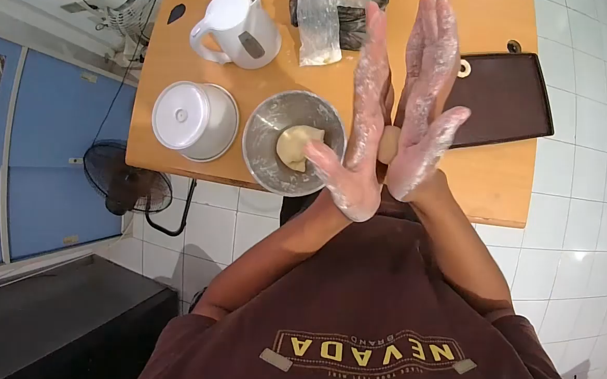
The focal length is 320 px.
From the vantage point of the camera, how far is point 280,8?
78.6 cm

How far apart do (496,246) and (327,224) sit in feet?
4.549

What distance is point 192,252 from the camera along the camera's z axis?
64.13 inches

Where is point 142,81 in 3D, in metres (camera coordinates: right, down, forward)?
(-0.513, -0.330, 0.874)

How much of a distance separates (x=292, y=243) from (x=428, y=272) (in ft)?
0.565

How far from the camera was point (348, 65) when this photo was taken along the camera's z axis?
768 millimetres

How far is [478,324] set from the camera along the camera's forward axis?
0.880ft

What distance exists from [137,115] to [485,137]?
3.310ft

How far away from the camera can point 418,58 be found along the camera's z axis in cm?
23.8

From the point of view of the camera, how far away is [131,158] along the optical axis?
2.900ft

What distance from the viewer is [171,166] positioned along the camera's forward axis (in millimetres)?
856

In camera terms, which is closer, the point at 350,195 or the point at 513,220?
the point at 350,195

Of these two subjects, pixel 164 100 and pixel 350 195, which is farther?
pixel 164 100

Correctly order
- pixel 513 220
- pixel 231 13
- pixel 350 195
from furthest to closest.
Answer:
1. pixel 513 220
2. pixel 231 13
3. pixel 350 195

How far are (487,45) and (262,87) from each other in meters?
0.631

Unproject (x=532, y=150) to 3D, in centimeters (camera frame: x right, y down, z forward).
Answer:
(59.2, -9.2, 67.0)

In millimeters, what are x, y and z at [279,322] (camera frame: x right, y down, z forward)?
(-23, 121, 272)

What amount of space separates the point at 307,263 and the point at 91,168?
1279 mm

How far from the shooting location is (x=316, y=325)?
271 mm

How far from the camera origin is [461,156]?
693 millimetres

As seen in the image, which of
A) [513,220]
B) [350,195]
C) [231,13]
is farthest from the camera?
[513,220]

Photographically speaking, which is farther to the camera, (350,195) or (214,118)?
(214,118)

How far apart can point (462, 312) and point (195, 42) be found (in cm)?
70.6
